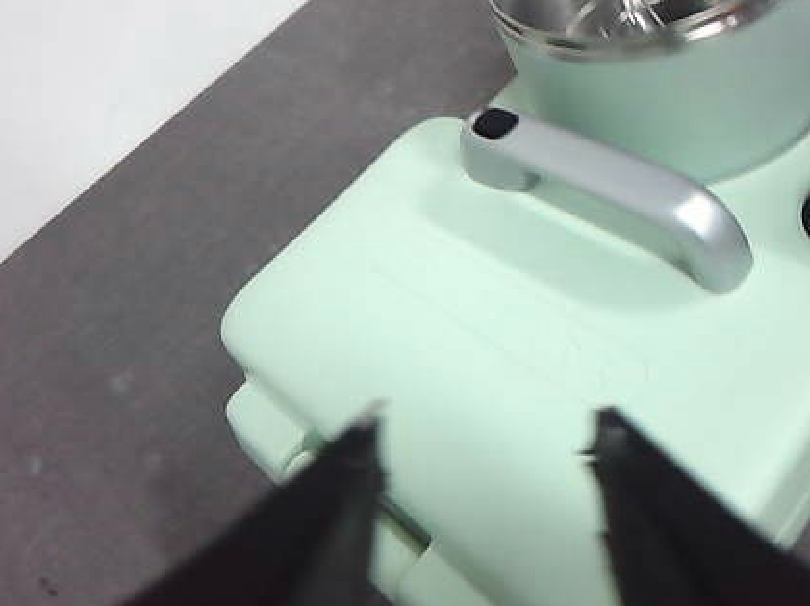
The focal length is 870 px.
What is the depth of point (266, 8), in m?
0.736
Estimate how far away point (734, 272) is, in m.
0.326
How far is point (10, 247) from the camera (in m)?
0.657
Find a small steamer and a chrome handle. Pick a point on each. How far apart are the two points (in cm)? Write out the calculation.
Small steamer: pixel (676, 54), depth ~ 35.6 cm
Chrome handle: pixel (616, 189), depth ~ 33.6 cm
Difference across the image ~ 6.2 cm
Depth difference = 35.6 - 33.6 = 2.0 cm
Straight-line distance = sqrt(difference across the image**2 + depth difference**2) = sqrt(6.2**2 + 2.0**2) = 6.5 cm
